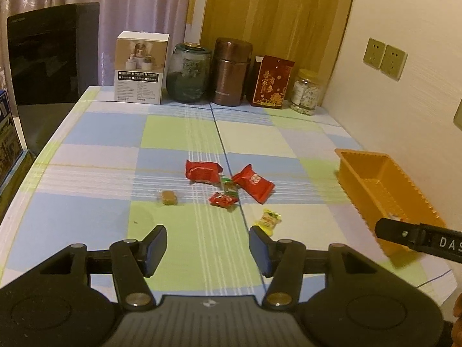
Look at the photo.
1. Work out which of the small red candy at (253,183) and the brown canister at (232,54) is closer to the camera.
the small red candy
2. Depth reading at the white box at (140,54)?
54.1 centimetres
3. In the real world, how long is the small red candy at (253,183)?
6.5 centimetres
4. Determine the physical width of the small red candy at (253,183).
3.6 centimetres
